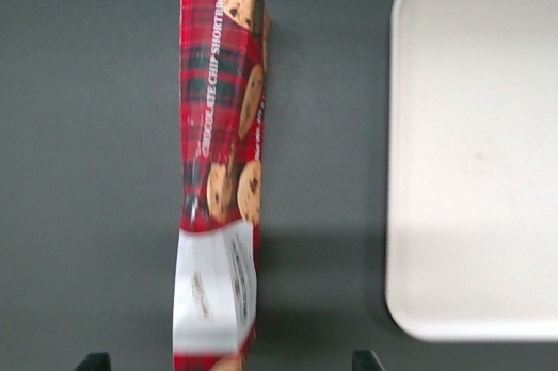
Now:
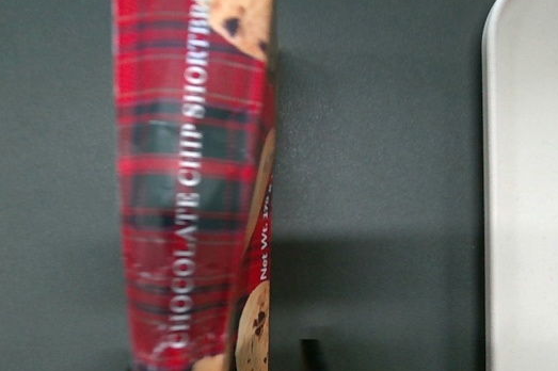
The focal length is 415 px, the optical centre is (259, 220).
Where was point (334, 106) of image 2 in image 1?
[303, 56]
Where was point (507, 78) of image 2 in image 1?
[407, 41]
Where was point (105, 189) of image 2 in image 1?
[164, 105]
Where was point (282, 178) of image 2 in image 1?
[270, 100]
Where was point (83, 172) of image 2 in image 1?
[151, 94]
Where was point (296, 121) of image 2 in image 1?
[279, 65]
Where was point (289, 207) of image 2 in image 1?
[274, 118]
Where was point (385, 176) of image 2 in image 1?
[332, 100]
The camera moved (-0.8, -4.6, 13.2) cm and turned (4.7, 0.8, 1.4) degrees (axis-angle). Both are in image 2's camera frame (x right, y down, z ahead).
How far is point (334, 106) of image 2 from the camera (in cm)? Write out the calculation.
Same point in image 1: (303, 56)
Lens distortion: small
Corrected for the turn = (303, 56) rotated by (-4.7, -0.8, -1.4) degrees = (292, 93)
Shift in x = 292 - 334 = -42 px
Pixels from centre = 292 - 259 = 33 px
Depth = (focal length × move right - pixels from centre × move ahead) / shift = (415 × (-0.8) - 33 × 13.2) / (-42) = (-332 - 435.6) / (-42) = -767.6 / (-42) = 18.3 cm
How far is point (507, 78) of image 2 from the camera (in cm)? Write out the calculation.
Same point in image 1: (407, 41)
Lens distortion: small
Corrected for the turn = (407, 41) rotated by (-4.7, -0.8, -1.4) degrees = (392, 77)
Shift in x = 392 - 507 = -115 px
Pixels from centre = 392 - 259 = 133 px
Depth = (focal length × move right - pixels from centre × move ahead) / shift = (415 × (-0.8) - 133 × 13.2) / (-115) = (-332 - 1755.6) / (-115) = -2087.6 / (-115) = 18.2 cm
